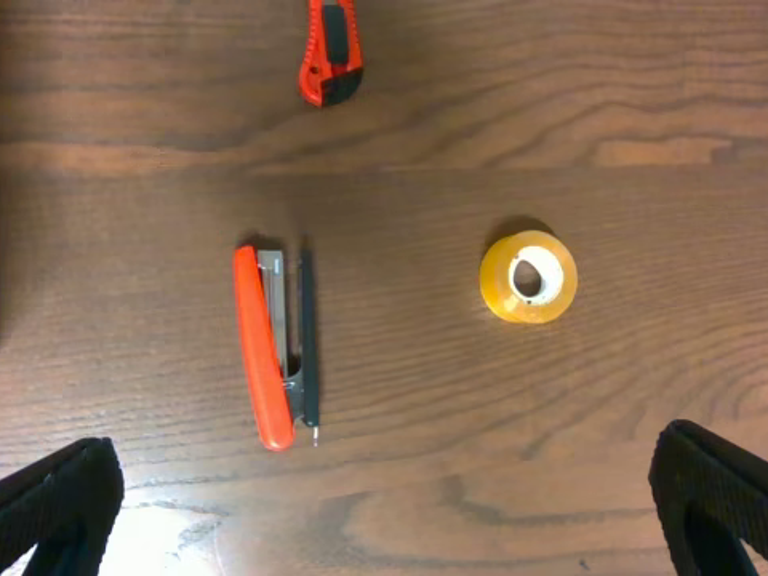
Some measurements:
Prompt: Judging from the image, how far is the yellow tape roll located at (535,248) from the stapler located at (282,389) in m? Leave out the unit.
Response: 0.167

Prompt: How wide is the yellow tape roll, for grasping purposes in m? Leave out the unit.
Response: 0.058

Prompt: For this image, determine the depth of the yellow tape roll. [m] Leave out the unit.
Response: 0.308

